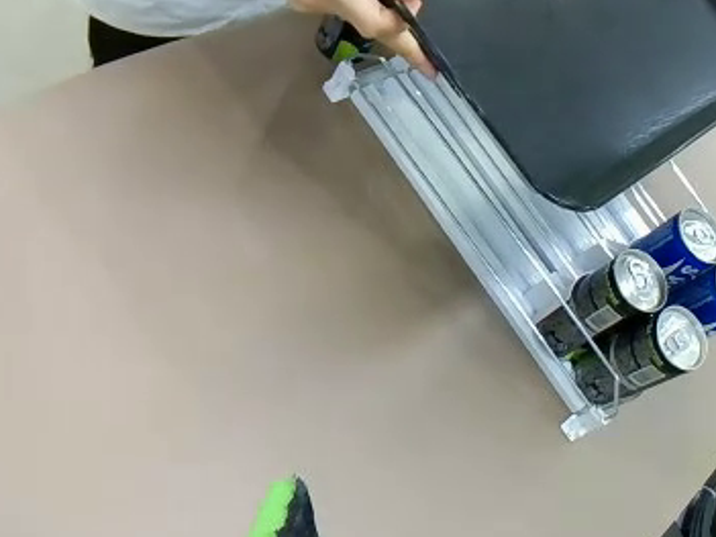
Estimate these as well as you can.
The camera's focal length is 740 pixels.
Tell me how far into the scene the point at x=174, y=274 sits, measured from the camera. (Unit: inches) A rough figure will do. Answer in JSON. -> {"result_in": 21}
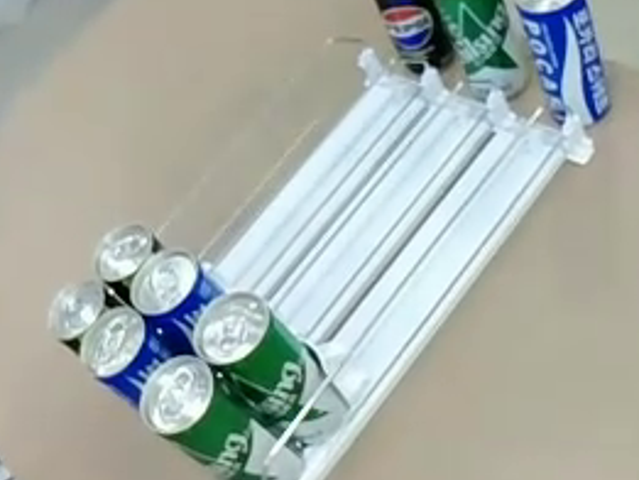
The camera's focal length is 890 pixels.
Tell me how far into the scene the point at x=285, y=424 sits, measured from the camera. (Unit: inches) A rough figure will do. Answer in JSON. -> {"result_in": 23}
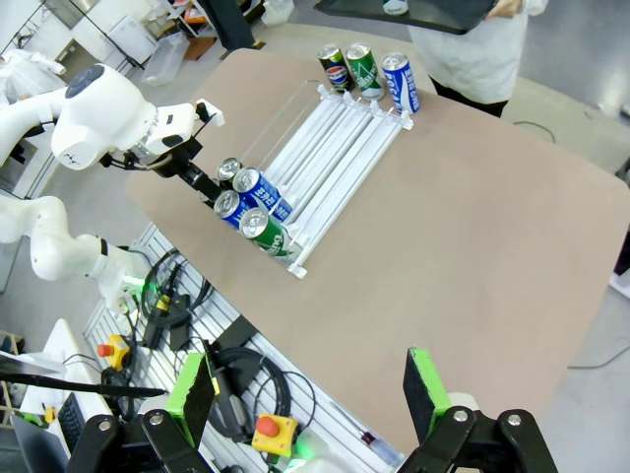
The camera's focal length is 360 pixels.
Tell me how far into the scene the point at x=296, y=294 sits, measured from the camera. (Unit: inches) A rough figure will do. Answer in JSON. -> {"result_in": 25}
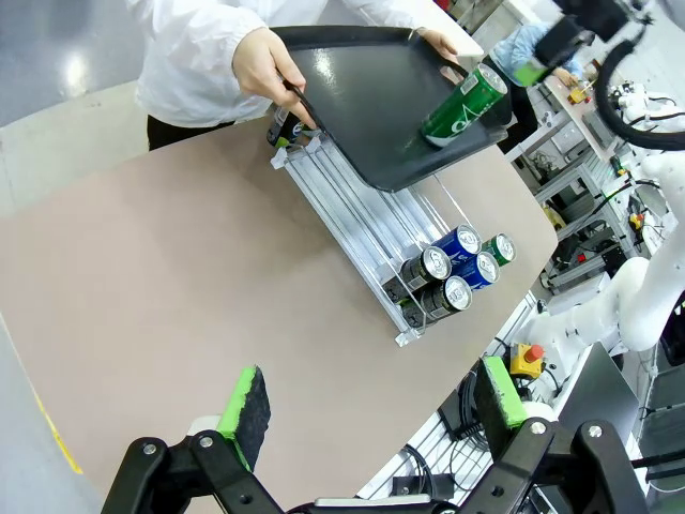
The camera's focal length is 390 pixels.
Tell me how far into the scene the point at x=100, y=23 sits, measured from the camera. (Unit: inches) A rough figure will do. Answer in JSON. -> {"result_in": 64}
